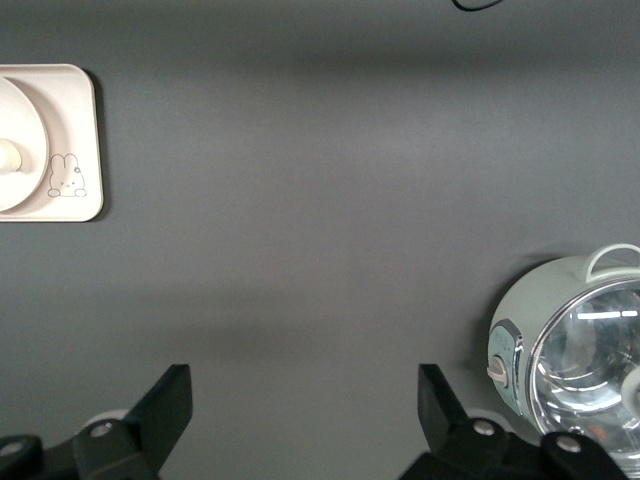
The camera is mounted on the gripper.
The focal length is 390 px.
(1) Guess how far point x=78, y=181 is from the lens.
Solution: That's 57.2 centimeters.
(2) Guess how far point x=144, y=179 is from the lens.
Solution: That's 57.0 centimeters.
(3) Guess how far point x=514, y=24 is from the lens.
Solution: That's 51.6 centimeters.
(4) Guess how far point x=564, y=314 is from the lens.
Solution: That's 42.7 centimeters.
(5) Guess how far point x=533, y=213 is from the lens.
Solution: That's 55.0 centimeters.
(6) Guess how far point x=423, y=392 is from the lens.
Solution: That's 13.9 centimeters.
